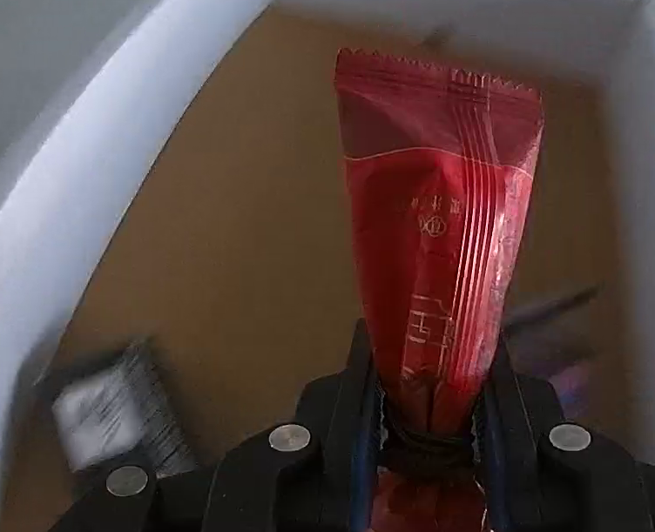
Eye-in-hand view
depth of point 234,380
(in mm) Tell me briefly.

About 253 millimeters from the camera.

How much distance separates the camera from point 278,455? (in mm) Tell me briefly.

80 millimeters.

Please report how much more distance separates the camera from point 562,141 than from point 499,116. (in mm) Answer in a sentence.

It's 271 millimeters deeper.

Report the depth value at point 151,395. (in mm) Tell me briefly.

Roughly 235 millimeters from the viewpoint.

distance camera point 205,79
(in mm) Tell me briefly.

Approximately 335 millimeters.

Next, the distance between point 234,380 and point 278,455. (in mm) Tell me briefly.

Roughly 179 millimeters in a straight line.

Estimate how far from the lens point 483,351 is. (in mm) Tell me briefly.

Close to 90 millimeters.

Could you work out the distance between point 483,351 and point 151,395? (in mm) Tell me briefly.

Somewhere around 188 millimeters.

